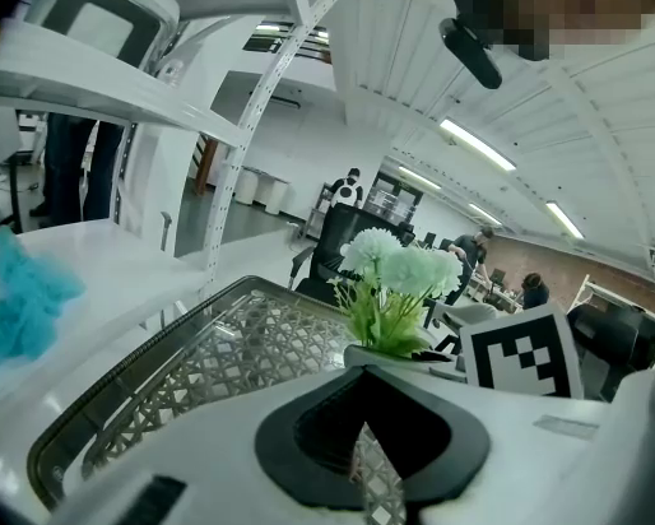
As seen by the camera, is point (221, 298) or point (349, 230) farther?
point (349, 230)

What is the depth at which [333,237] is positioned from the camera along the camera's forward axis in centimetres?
115.5

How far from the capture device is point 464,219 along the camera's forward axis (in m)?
3.941

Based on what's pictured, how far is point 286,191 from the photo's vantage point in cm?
363.2

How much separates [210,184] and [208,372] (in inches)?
174.35

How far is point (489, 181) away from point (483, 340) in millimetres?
4508

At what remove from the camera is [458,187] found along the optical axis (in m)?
3.824

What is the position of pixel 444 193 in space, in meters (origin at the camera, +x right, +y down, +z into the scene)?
(2.671, -1.687, 3.903)

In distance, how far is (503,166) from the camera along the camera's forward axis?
1.719m

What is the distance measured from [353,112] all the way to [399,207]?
7.302 feet

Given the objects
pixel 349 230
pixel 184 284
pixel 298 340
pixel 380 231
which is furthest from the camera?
pixel 349 230

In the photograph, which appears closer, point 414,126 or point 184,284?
point 184,284

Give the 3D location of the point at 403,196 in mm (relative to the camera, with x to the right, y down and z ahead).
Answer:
(1717, -1552, 4145)

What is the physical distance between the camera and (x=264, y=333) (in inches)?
15.19

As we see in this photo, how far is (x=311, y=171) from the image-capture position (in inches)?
141.77

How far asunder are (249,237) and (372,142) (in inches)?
122.07

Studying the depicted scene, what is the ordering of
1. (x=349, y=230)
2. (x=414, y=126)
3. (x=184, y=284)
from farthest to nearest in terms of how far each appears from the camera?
(x=414, y=126) > (x=349, y=230) > (x=184, y=284)

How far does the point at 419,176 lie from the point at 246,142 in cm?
440.4

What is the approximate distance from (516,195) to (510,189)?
0.235 m

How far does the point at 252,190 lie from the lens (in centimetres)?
349.0

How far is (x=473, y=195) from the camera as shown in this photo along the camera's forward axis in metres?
3.775

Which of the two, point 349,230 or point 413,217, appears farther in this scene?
point 413,217

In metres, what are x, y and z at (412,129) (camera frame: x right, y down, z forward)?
(1.403, -2.382, 2.836)
